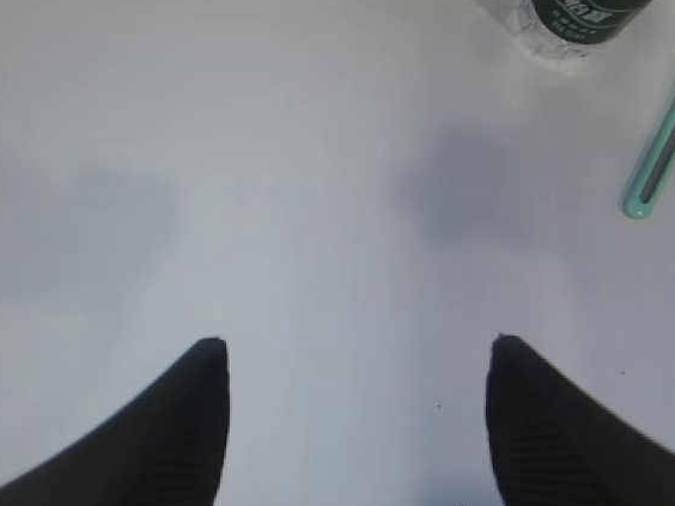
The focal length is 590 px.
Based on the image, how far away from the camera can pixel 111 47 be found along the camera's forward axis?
1.126ft

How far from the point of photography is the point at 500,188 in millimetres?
345

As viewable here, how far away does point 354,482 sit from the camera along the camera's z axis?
0.33m

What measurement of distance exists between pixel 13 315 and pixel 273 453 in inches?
6.27

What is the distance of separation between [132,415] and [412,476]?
26.6 centimetres

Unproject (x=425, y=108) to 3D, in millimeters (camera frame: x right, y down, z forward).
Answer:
(53, -87, 348)

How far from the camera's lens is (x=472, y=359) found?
0.33 m

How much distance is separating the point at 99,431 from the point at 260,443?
25.2 cm

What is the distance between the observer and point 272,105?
344 mm

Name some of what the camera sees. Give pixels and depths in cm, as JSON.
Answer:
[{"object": "teal knife", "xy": [674, 132], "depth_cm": 34.6}]

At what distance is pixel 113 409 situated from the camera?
1.064 ft

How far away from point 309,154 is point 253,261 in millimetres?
70

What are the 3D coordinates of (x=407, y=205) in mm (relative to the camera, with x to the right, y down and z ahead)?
(41, -28, 341)

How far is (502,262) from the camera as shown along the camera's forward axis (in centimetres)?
34.0

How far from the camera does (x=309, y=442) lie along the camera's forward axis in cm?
32.7
